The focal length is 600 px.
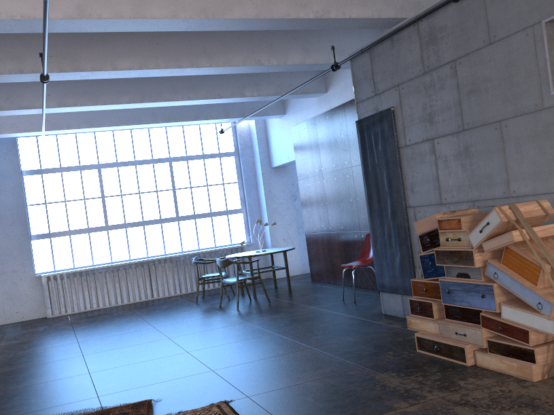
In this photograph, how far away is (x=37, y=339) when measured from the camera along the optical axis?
9352 mm

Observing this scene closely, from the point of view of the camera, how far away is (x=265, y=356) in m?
6.27

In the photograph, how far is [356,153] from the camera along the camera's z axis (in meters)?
9.93

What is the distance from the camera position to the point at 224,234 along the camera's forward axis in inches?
539

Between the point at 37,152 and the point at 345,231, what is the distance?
6.54 meters

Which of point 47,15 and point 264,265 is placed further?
point 264,265

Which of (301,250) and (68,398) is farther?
(301,250)

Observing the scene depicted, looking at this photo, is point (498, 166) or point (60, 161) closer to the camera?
point (498, 166)

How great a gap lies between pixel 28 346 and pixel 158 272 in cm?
413

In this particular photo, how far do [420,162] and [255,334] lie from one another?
9.53 ft

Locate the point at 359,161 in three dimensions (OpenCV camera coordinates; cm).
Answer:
(135, -75, 988)

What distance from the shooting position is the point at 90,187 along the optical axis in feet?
41.6

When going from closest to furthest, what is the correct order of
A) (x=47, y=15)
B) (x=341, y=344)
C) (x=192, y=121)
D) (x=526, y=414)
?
1. (x=526, y=414)
2. (x=47, y=15)
3. (x=341, y=344)
4. (x=192, y=121)

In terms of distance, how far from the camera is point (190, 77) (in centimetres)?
982

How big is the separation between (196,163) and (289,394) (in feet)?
30.4

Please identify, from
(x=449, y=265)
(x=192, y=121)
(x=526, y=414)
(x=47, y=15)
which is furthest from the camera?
(x=192, y=121)

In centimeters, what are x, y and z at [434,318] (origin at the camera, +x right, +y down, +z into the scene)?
(146, 103, 556)

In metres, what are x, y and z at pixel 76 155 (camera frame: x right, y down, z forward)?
(-4.20, -1.08, 12.62)

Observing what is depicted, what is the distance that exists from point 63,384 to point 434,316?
151 inches

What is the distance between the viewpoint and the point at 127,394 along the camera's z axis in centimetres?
550

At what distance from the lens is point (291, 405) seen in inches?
179

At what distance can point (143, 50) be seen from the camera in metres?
7.56

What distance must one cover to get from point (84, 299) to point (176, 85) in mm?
5107
